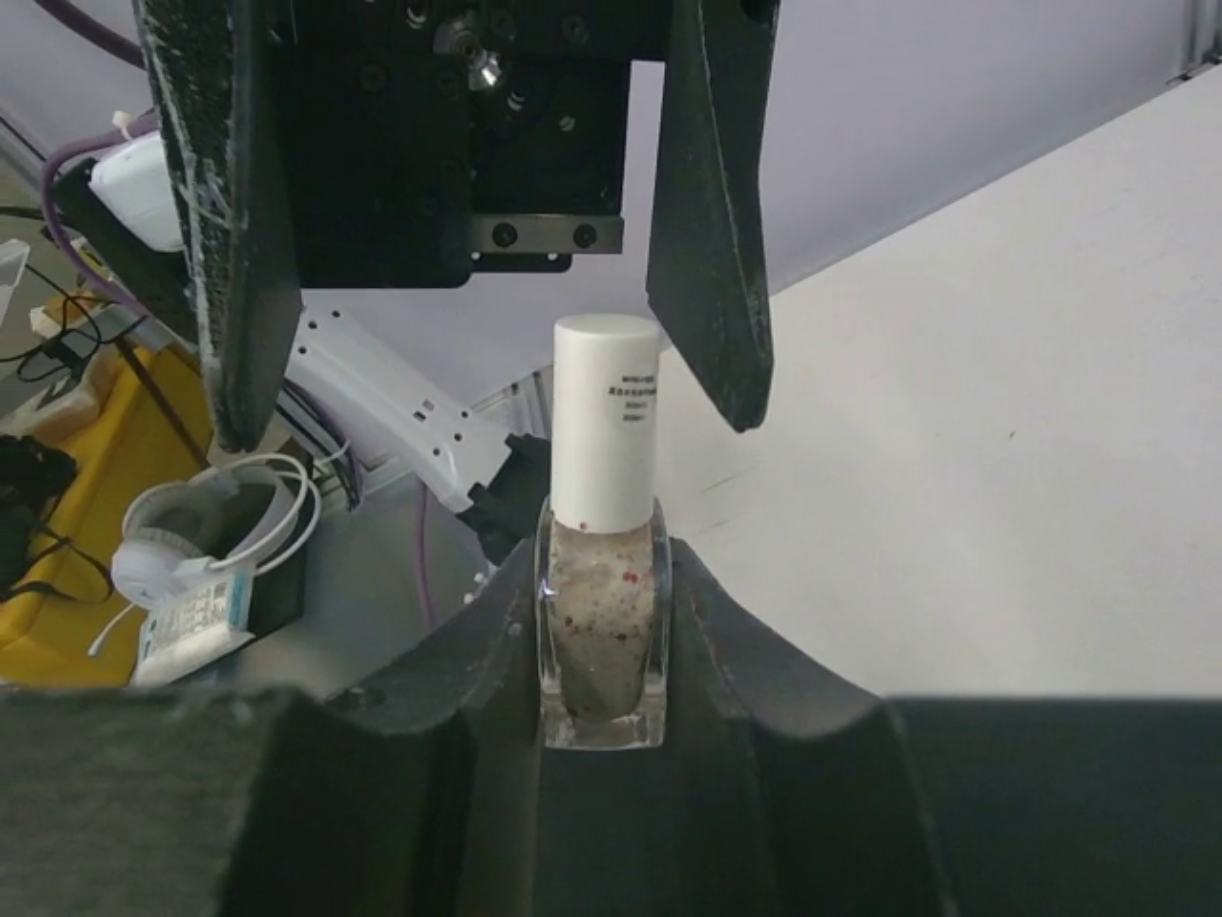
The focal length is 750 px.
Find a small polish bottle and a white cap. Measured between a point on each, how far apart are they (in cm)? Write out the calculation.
Small polish bottle: pixel (600, 543), depth ~ 11.1 cm
White cap: pixel (604, 415), depth ~ 10.6 cm
Difference across the image ~ 1.9 cm
Depth difference = 11.1 - 10.6 = 0.5 cm
Total distance = sqrt(difference across the image**2 + depth difference**2) = sqrt(1.9**2 + 0.5**2) = 2.0 cm
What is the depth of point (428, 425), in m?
0.515
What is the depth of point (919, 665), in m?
0.469
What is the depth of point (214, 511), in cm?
87.4
